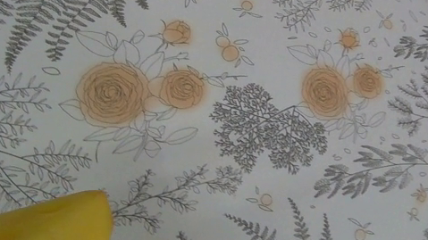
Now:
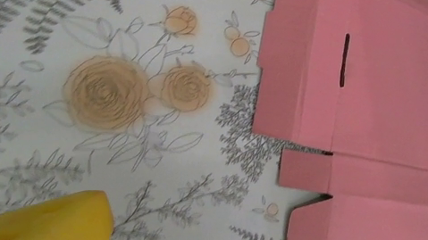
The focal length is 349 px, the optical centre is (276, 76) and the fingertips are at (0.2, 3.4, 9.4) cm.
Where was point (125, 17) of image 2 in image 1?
[128, 30]
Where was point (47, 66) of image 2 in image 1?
[63, 71]
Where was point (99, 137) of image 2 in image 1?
[105, 130]
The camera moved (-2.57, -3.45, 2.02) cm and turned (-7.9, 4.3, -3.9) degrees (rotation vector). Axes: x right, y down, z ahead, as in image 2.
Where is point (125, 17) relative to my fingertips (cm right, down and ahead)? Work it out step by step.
Same point in image 1: (128, 30)
Lens distortion: small
With the camera's turn undone = (128, 30) rotated by (7.9, -4.3, 3.9) degrees = (96, -35)
Shift in y = -35 - 17 = -52 px
Pixels from centre = -35 - 76 = -111 px
Depth = (focal length * move down - pixels from centre * move ahead) / shift = (349 * (-3.45) - (-111) * 2.02) / (-52) = (-1204.05 - (-224.22)) / (-52) = -979.83 / (-52) = 18.8 cm
Right of the camera = (x - centre x) * depth / focal length = (125 - 276) * 18.8 / 349 = -8.1 cm
Down from the camera = (y - centre y) * depth / focal length = (17 - 76) * 18.8 / 349 = -3.2 cm
From the fingertips = (right, down, depth) - fingertips = (-8.1, -3.2, 18.8) - (0.2, 3.4, 9.4) = (-8.3, -6.6, 9.4) cm
Between the fingers? no
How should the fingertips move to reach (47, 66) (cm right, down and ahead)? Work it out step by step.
Same point in image 1: (63, 71)
Lens distortion: small
With the camera's turn undone = (63, 71) rotated by (7.9, -4.3, 3.9) degrees = (24, 4)
Shift in y = 4 - 66 = -62 px
Pixels from centre = 4 - 76 = -72 px
Depth = (focal length * move down - pixels from centre * move ahead) / shift = (349 * (-3.45) - (-72) * 2.02) / (-62) = (-1204.05 - (-145.44)) / (-62) = -1058.61 / (-62) = 17.1 cm
Right of the camera = (x - centre x) * depth / focal length = (47 - 276) * 17.1 / 349 = -11.2 cm
Down from the camera = (y - centre y) * depth / focal length = (66 - 76) * 17.1 / 349 = -0.5 cm
From the fingertips = (right, down, depth) - fingertips = (-11.2, -0.5, 17.1) - (0.2, 3.4, 9.4) = (-11.4, -3.9, 7.7) cm
Between the fingers? no
